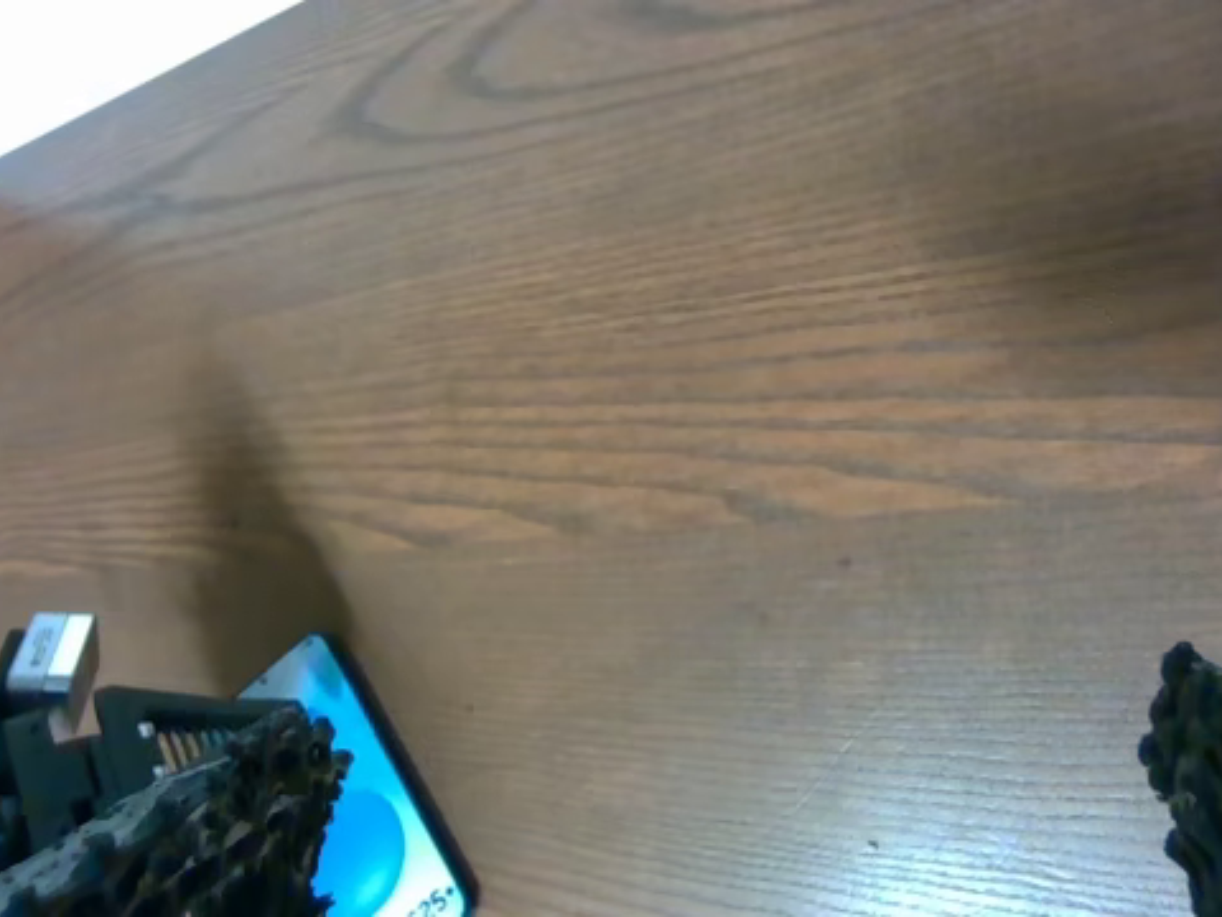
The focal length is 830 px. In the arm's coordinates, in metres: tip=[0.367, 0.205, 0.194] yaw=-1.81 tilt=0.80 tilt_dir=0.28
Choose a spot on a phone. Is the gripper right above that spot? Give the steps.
Phone: pixel (395, 874)
Spot straight below the gripper: (986, 695)
Error right in the picture ≈ -0.248 m
Error up in the picture ≈ -0.080 m
Picture right, in the arm's axes = (cos(yaw), sin(yaw)) = (cos(-1.81), sin(-1.81)) = (-0.237, -0.972)
Picture up, in the arm's axes = (-sin(yaw), cos(yaw)) = (0.972, -0.237)
Move = error right × picture right + error up × picture up = -0.248 × (-0.237, -0.972) + (-0.080) × (0.972, -0.237) = (-0.019, 0.260) m
Goal = tip + move = (0.367, 0.205) + (-0.019, 0.260) = (0.348, 0.465) m
Length of the move = √((-0.019)² + 0.260²) = 0.261 m
Lined up (within 0.02 m)? 0.261 ≥ 0.02, so no
